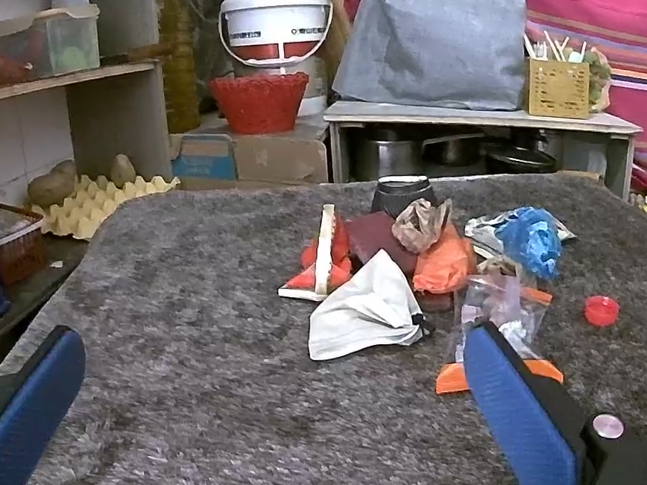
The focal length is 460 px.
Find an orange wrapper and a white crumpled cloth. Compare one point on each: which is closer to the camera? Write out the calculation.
Orange wrapper: pixel (443, 267), depth ≈ 37.2 cm
White crumpled cloth: pixel (365, 312), depth ≈ 32.9 cm
Comparison: 32.9 < 37.2
Answer: white crumpled cloth
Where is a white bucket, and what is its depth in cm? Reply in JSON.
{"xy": [276, 21], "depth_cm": 113.1}
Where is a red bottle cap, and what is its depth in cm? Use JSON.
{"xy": [601, 310], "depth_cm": 29.8}
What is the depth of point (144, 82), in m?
0.95
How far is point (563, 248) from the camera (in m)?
0.43
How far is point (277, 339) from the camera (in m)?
0.34
